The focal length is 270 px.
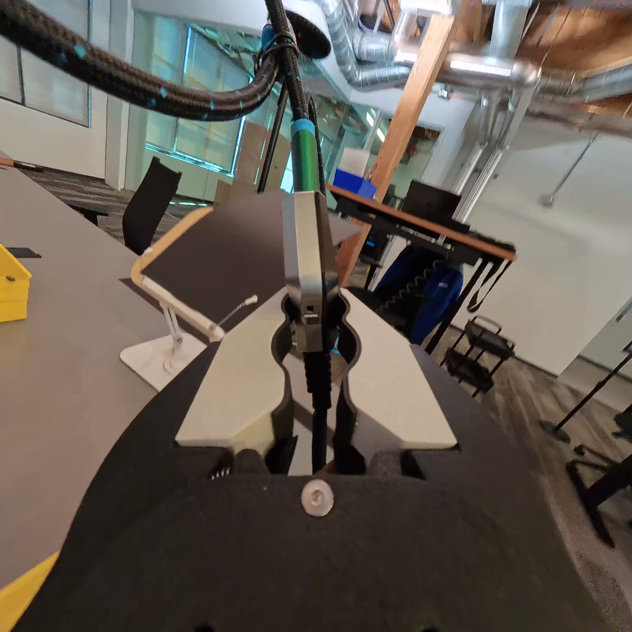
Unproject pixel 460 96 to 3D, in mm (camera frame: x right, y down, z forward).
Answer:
(1747, -2652, 3210)

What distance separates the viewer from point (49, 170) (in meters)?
4.035

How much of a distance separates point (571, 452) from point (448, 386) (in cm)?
321.2

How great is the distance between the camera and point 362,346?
0.304ft

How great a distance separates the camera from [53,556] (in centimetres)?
21.5

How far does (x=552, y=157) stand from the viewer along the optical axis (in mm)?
3378

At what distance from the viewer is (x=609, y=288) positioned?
3.378 metres

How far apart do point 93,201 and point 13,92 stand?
64.57 inches

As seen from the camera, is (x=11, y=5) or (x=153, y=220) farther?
(x=153, y=220)

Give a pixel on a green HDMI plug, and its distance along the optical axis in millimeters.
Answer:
[302, 160], 105 millimeters

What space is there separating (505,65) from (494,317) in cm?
298.5

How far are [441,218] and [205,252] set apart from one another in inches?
55.13

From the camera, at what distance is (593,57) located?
8.538ft

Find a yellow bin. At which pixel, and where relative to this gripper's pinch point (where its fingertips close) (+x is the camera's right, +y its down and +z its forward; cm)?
(10, 290), offset (-58.0, -3.3, 35.1)

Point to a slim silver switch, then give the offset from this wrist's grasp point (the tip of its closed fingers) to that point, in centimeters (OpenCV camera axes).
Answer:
(304, 253), offset (-0.5, -0.8, -5.5)

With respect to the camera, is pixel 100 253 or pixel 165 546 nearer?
pixel 165 546

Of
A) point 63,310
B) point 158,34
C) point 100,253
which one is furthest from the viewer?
point 158,34

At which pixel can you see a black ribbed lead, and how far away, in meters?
(318, 379), 0.127 meters

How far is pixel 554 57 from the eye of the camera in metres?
2.732

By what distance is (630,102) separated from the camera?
2.517 m

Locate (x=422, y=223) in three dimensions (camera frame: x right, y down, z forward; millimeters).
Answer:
(597, -516, 1483)
